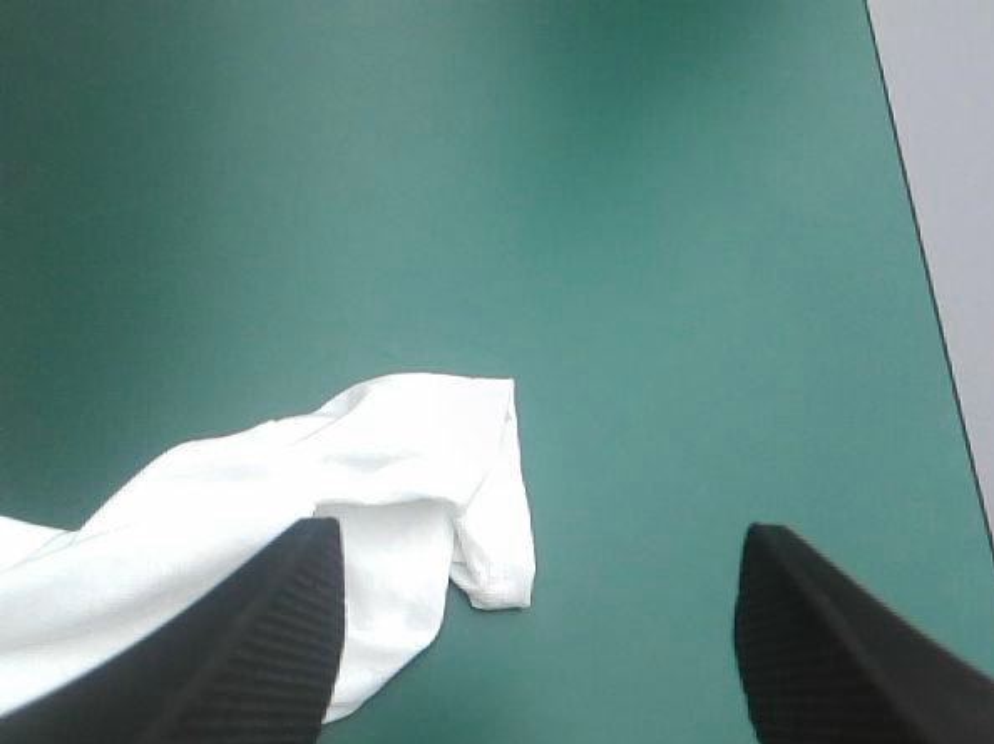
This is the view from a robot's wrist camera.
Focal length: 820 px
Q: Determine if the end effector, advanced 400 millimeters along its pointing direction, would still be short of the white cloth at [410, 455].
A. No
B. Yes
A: A
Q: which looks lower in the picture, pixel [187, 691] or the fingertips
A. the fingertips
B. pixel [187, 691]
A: B
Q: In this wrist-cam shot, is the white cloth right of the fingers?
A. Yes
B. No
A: B
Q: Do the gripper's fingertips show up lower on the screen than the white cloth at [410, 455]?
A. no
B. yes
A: B
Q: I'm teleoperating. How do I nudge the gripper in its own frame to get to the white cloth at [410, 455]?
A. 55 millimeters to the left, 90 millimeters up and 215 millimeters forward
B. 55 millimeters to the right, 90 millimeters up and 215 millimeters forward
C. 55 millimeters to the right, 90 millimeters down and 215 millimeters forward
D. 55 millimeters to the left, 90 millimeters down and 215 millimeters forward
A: D
